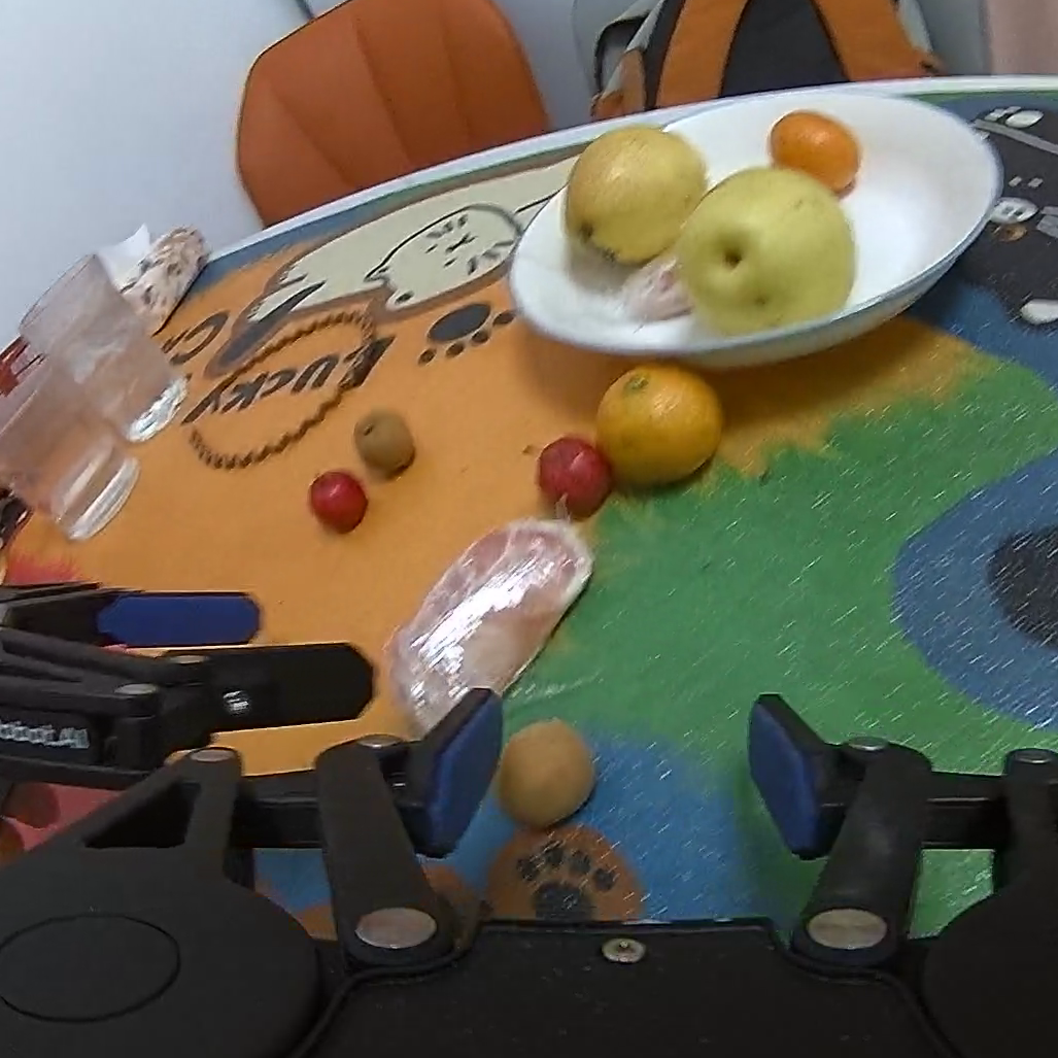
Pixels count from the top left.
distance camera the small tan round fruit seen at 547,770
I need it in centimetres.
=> 18.7 centimetres
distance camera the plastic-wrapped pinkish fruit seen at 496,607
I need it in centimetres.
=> 23.0 centimetres
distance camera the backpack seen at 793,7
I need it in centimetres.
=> 60.3 centimetres
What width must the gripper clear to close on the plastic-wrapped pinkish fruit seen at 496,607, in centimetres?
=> 3.8 centimetres
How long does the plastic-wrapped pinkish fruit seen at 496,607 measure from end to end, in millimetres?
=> 77 millimetres
